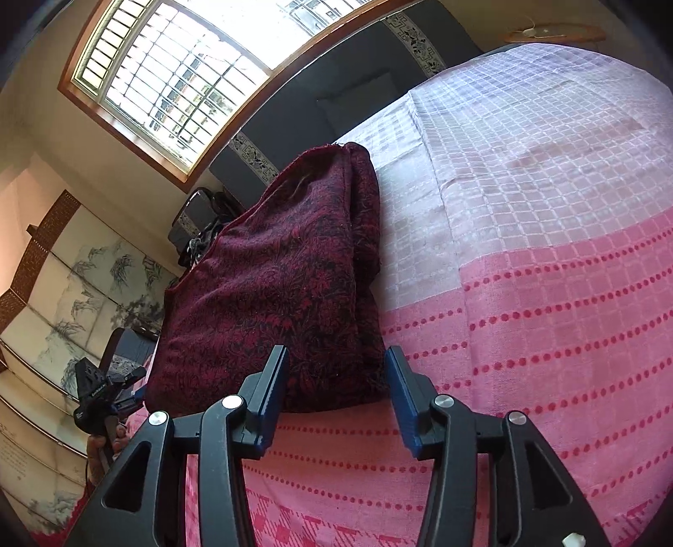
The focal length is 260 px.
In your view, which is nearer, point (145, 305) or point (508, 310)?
point (508, 310)

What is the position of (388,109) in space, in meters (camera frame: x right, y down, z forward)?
(0.097, -0.310, 0.376)

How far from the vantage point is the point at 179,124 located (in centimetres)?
131.4

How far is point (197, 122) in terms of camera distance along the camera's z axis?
1332 mm

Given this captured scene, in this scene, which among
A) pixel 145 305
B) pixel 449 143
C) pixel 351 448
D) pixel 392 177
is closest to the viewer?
pixel 351 448

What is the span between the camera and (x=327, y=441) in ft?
0.428

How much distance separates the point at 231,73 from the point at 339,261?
1.712 metres

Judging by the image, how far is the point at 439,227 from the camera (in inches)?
6.50

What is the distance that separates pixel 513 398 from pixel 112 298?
227.6 cm

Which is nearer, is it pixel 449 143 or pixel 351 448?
pixel 351 448

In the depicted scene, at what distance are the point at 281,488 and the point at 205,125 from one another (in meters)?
1.925

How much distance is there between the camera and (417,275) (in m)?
0.158

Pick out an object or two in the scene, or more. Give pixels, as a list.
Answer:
- painted folding screen (80, 294)

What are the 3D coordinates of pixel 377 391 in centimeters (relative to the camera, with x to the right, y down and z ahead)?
(2.1, 5.2, 11.6)

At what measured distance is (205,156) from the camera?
1.336m

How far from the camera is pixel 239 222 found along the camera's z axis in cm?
29.4

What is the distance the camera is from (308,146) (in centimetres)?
110.7

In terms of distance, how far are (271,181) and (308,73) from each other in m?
0.609
